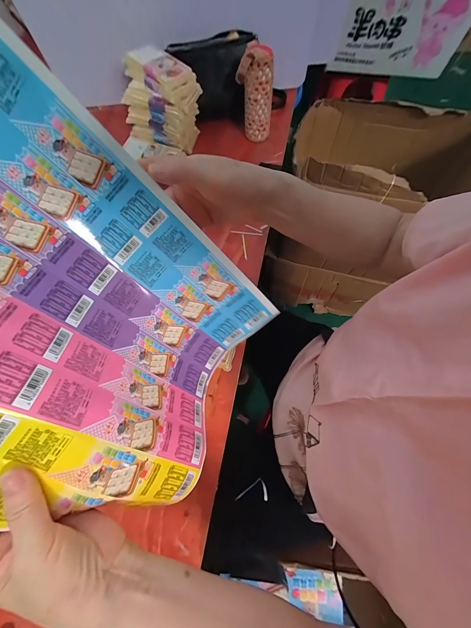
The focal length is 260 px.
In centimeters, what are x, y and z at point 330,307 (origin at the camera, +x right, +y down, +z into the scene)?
(41.1, -2.7, 113.0)

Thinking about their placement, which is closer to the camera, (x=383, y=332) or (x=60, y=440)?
(x=60, y=440)

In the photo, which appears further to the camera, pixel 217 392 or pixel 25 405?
pixel 217 392

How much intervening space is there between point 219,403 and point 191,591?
8.30 inches

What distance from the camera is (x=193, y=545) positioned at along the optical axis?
343mm

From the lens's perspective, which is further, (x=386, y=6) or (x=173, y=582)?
(x=386, y=6)

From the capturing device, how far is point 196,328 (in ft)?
1.114

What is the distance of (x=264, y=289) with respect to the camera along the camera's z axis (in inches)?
45.53

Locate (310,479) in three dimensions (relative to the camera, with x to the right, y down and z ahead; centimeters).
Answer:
(9.0, 19.7, 30.9)

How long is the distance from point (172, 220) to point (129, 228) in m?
0.044

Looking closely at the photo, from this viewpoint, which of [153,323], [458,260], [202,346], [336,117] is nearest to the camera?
[458,260]

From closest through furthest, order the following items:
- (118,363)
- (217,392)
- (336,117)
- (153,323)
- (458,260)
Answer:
(458,260), (118,363), (153,323), (217,392), (336,117)

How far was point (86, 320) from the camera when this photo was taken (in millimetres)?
255

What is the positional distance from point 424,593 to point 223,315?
0.282m

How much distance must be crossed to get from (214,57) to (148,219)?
54.1 centimetres

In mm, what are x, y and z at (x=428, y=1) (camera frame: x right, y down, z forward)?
(766, -1241, 1034)

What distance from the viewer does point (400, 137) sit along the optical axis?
0.831 metres

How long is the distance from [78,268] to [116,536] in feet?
0.800

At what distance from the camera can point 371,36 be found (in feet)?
3.749

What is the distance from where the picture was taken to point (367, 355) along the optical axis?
28.0 cm

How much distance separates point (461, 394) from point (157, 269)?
0.285 m

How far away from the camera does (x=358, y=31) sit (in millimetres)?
1133

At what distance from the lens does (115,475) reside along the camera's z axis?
227mm
